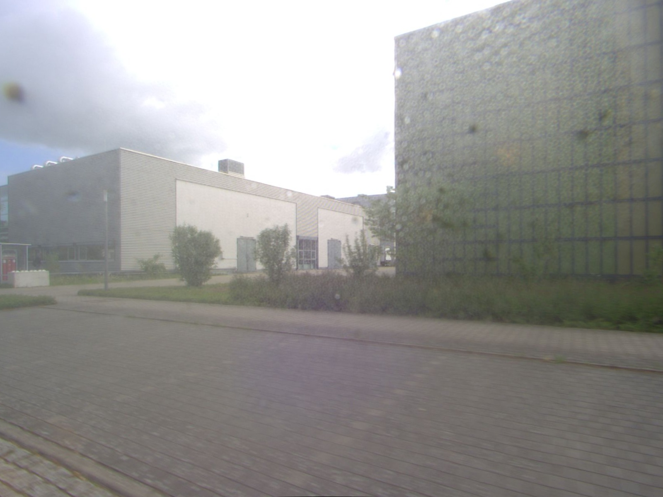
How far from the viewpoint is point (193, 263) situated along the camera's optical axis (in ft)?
59.8

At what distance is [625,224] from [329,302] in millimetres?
10111

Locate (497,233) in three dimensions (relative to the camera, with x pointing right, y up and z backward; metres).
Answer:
(6.15, 0.52, -15.27)

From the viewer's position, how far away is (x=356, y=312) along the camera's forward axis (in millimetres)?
10062

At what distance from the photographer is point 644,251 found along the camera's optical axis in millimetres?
13062

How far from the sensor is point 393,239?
38.0 feet

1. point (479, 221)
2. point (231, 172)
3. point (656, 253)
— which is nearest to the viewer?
point (656, 253)

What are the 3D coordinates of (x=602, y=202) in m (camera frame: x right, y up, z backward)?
(8.92, 1.44, -13.64)

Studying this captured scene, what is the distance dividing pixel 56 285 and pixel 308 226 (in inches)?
1161

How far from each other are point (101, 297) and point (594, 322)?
50.0ft

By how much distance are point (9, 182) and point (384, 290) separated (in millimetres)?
40466

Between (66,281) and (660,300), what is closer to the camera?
(660,300)

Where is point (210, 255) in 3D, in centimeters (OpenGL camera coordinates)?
(-559, -31, -1861)

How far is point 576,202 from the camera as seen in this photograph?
14026 millimetres

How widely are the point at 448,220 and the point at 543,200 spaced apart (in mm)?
5461

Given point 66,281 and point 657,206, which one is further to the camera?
point 66,281

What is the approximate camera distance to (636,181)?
1323 cm

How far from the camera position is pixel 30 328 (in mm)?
8346

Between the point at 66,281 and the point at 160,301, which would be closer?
the point at 160,301

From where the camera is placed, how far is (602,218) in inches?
537

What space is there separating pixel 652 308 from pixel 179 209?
30.3 metres

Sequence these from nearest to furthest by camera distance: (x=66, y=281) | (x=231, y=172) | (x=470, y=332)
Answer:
(x=470, y=332) → (x=66, y=281) → (x=231, y=172)

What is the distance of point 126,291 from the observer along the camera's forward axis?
15.2 metres
